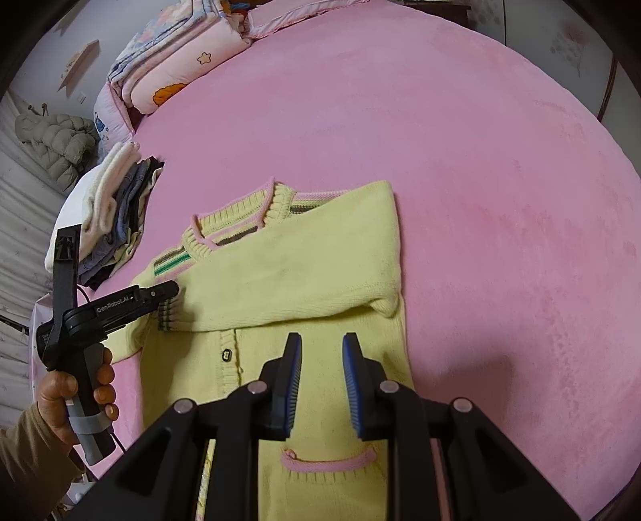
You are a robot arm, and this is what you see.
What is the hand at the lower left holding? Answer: A black hand-held gripper.
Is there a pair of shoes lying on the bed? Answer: No, no shoes are visible there.
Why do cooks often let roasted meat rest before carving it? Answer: Resting helps the meat keep more of its juices when it is cut.
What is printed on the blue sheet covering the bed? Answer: The sheet is plain pink, not blue.
Work out which of the cardigan at 304,273 and the spot at 381,67 is closer to the camera. Answer: cardigan at 304,273
How far away from the viewer does the spot at 217,98 sit (cm)? Just the number. Answer: 46.8
From where this photo was taken, how far away is the spot at 525,271 (cm)? Just the number. Answer: 14.3
